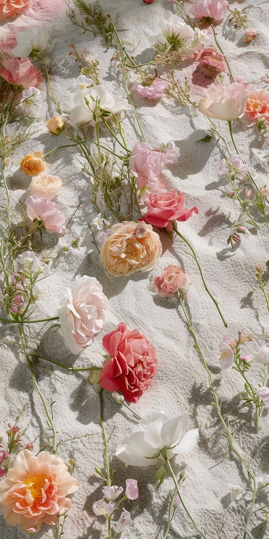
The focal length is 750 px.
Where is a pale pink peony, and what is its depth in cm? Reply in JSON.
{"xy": [83, 313], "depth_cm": 79.0}
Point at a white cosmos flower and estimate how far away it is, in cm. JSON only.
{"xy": [158, 439], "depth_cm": 72.8}
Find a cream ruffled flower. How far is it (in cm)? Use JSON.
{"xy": [131, 249], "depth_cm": 85.5}
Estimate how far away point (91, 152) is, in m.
1.000
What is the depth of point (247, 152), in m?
1.004
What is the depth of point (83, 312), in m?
0.789
